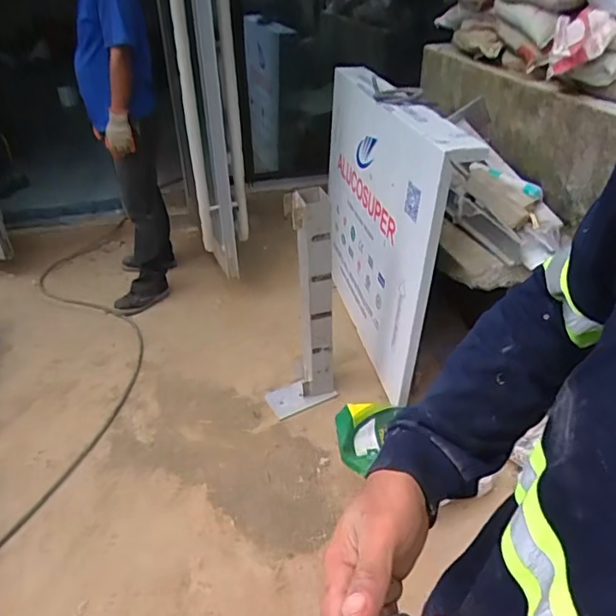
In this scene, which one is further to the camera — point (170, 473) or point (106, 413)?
point (106, 413)

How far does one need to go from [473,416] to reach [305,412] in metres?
1.531

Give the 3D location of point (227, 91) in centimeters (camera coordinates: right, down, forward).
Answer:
(-41.0, -109.5, 273.1)

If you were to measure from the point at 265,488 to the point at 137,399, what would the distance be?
2.129ft

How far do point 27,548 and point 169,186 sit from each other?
5.853ft

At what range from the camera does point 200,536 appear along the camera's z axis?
155.3 cm

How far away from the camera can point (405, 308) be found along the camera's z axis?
170.6 cm

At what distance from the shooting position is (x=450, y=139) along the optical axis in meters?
1.423

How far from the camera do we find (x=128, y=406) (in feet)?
6.411

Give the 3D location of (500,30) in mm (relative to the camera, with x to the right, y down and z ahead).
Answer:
(676, -973, 1887)

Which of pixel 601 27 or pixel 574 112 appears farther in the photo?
pixel 574 112

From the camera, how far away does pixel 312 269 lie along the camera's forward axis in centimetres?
164.1

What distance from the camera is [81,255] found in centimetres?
268.4

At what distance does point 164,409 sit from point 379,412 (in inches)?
31.87

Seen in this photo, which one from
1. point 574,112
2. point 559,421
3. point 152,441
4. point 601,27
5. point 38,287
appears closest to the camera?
point 559,421

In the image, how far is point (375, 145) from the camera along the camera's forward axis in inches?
71.00

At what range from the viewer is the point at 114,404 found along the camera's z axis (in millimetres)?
1970

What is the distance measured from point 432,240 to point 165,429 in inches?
43.28

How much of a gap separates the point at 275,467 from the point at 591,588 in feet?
5.056

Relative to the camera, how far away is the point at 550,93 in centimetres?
174.9

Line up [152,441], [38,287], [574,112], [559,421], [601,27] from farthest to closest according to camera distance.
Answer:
1. [38,287]
2. [152,441]
3. [574,112]
4. [601,27]
5. [559,421]

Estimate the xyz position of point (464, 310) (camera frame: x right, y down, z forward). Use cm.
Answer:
(55.2, 1.1, 189.2)
